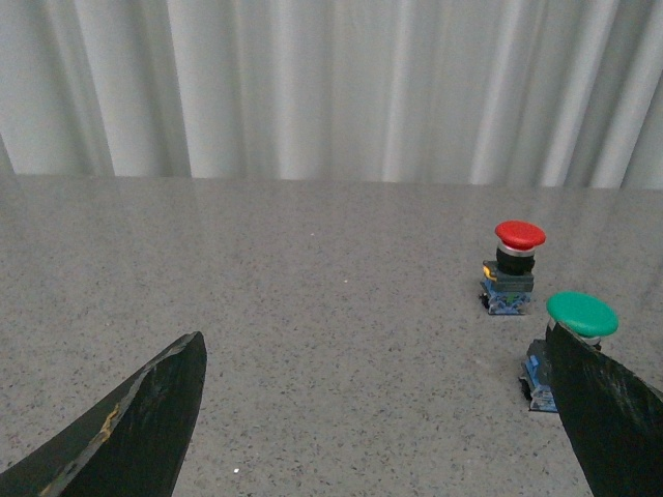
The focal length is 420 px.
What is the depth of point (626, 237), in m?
0.497
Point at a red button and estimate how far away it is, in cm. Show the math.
Position in the image: (519, 235)
Edge pixels: (497, 235), (545, 235)
Span in the image = 545 − 497 = 48 px
True span ≈ 3.7 cm
Depth = focal length × true span / span in the image = 420 × 3.7 / 48 = 32.4 cm
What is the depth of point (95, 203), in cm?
57.5
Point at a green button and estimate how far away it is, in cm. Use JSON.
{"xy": [583, 313], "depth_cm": 24.2}
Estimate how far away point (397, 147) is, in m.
0.629
